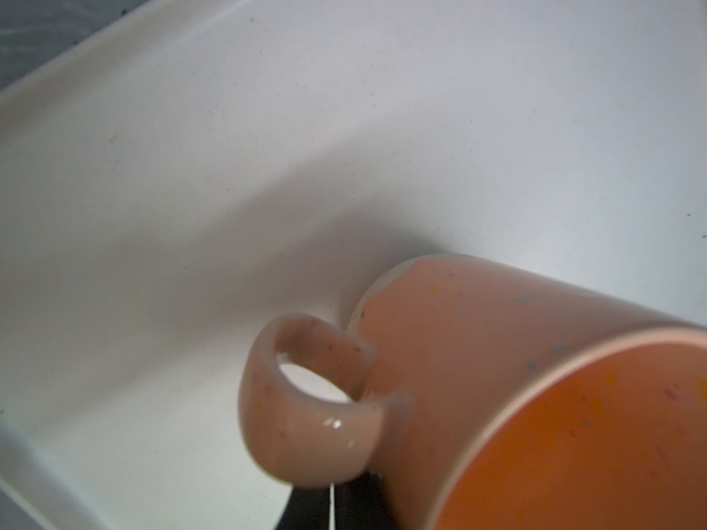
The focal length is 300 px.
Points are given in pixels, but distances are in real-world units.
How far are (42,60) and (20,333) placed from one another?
102 mm

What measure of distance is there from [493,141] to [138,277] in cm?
16.8

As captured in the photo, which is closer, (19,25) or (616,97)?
(19,25)

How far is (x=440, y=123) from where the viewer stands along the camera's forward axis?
0.442 feet

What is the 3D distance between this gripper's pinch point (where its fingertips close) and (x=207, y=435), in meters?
0.084

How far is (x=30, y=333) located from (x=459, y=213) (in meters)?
0.194

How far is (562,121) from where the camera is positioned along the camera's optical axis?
0.147m

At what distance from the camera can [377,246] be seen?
14.0cm

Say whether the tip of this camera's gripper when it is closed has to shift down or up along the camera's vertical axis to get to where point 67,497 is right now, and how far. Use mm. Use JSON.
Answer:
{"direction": "down", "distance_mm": 51}

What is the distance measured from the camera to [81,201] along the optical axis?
110 mm

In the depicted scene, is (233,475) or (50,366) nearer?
(50,366)

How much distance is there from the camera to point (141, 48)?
0.102 metres

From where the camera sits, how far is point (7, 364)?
11.6cm

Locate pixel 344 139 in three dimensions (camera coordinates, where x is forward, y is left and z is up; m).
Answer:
(0.127, 0.004, 0.051)

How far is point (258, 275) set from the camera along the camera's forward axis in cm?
13.1

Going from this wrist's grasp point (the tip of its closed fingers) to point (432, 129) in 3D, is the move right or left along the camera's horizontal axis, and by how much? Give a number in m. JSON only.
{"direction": "right", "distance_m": 0.042}

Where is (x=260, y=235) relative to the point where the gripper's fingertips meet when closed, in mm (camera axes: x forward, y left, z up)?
(33, 34, 61)

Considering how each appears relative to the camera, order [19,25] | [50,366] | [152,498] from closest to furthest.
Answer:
1. [19,25]
2. [50,366]
3. [152,498]

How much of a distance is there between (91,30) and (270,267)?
0.107 m

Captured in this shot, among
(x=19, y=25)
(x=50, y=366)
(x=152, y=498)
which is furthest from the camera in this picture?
(x=152, y=498)

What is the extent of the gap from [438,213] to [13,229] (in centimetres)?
17.7

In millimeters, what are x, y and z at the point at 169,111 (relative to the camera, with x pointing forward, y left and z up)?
(111, 72, 57)

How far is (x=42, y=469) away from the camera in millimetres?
125

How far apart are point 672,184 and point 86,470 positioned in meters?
0.321

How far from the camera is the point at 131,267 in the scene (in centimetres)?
11.9

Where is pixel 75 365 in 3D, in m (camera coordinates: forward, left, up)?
(0.122, 0.121, -0.041)
